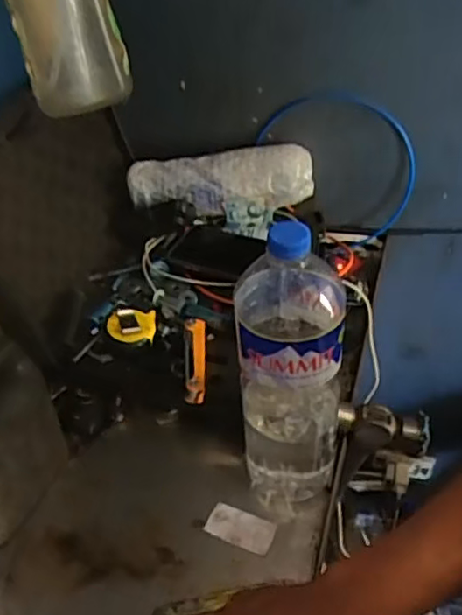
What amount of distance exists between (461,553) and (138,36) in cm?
74.8

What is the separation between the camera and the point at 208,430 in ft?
2.265

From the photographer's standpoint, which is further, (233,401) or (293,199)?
(293,199)

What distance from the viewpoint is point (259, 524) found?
610 mm

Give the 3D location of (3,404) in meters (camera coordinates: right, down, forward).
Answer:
(-0.208, 0.089, 0.550)

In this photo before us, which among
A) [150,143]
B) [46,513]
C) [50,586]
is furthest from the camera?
[150,143]

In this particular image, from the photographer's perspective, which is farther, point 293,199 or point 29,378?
point 293,199

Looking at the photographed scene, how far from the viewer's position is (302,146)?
84.6cm

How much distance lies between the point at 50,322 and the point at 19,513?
0.219 meters

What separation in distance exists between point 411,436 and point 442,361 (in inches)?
17.45

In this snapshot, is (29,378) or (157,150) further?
(157,150)

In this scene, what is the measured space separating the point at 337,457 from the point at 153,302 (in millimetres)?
289

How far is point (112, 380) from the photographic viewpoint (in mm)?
716

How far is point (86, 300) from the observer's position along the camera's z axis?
756mm

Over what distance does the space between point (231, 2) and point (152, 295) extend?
34.5 centimetres

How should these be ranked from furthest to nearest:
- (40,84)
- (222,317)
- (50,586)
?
(222,317), (50,586), (40,84)

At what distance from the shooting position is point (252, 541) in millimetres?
596

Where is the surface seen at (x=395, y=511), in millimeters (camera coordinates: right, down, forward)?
(333, 413, 1238)

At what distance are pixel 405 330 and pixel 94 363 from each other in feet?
1.818

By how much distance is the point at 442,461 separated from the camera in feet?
4.031

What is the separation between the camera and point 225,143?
0.919 m

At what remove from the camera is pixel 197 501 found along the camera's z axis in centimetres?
63.2

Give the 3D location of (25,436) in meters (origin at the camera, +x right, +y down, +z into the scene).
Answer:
(-0.200, 0.126, 0.586)
